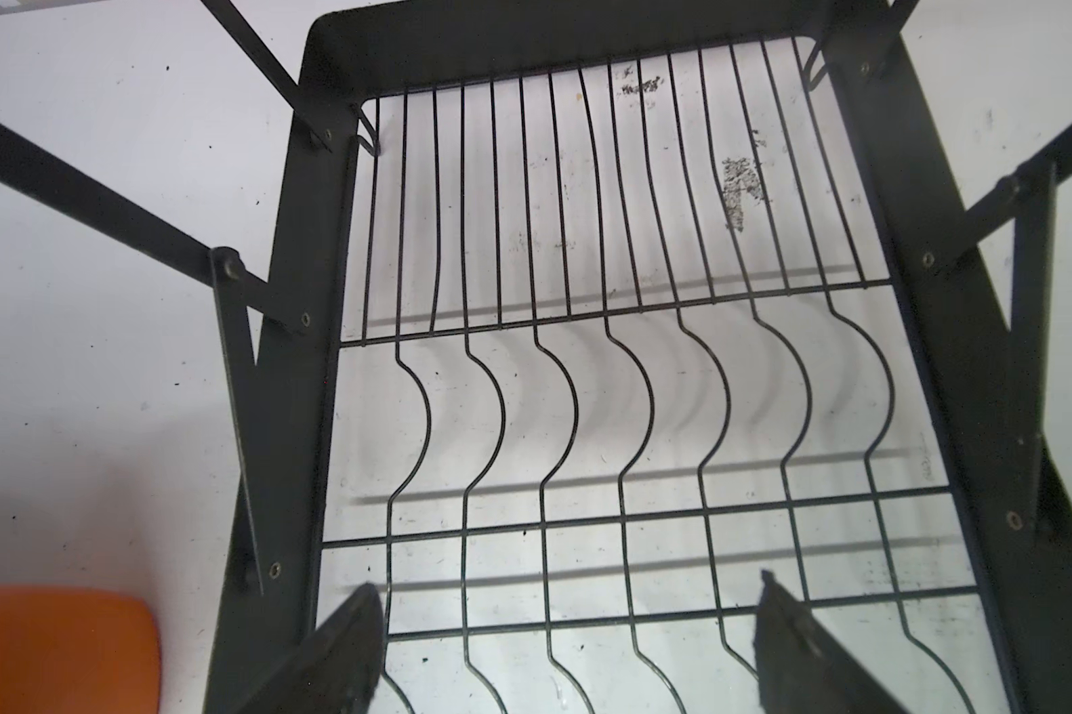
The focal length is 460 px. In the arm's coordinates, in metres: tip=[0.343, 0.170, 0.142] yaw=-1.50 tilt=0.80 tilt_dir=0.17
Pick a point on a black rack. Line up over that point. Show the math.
Black rack: at (698, 9)
Spot straight below the gripper: (594, 554)
Gap right in the image ≈ 0.062 m
Gap up in the image ≈ 0.258 m
Image right, in the arm's axes = (cos(yaw), sin(yaw)) = (cos(-1.50), sin(-1.50)) = (0.071, -0.997)
Image up, in the arm's axes = (-sin(yaw), cos(yaw)) = (0.997, 0.071)
Move = gap right * image right + gap up * image up = 0.062 * (0.071, -0.997) + 0.258 * (0.997, 0.071) = (0.262, -0.043) m
New position = tip + move = (0.343, 0.170) + (0.262, -0.043) = (0.605, 0.127) m
Distance to move = sqrt(0.262^2 + (-0.043)^2) = 0.266 m
Lined up already (within 0.02 m)? 0.266 >= 0.02, so no
